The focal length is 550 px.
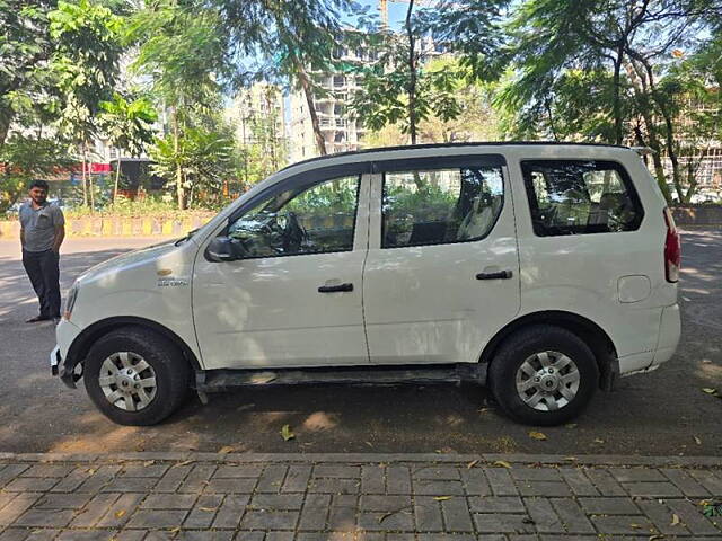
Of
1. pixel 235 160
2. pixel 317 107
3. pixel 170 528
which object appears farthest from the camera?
pixel 235 160

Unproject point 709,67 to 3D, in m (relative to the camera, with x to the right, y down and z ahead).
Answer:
(9.34, -5.47, 14.84)

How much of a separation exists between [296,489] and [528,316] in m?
1.87

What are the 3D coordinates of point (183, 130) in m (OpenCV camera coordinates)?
(-6.60, -5.22, 20.53)

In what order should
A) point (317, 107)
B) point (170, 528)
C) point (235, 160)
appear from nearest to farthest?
point (170, 528)
point (317, 107)
point (235, 160)

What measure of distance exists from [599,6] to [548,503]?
11.7 meters

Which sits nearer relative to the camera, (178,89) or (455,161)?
(455,161)

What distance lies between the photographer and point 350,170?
12.7 ft

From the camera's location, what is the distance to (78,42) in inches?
746

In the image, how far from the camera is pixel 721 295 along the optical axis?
7578 millimetres

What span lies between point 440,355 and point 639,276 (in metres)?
1.41

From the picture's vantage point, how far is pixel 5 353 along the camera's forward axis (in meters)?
5.78

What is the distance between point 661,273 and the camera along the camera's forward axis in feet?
12.1

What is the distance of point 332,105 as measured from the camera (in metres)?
14.4

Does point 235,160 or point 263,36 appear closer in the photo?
point 263,36

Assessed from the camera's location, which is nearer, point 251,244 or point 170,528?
point 170,528

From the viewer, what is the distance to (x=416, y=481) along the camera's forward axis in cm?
305

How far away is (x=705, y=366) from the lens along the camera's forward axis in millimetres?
4957

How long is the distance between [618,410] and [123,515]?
3.37 metres

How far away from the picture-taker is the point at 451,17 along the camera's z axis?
996cm

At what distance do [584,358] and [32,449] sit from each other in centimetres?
374

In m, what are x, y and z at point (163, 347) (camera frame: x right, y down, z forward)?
(-1.37, 0.54, 3.83)

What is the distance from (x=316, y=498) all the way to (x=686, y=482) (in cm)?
199
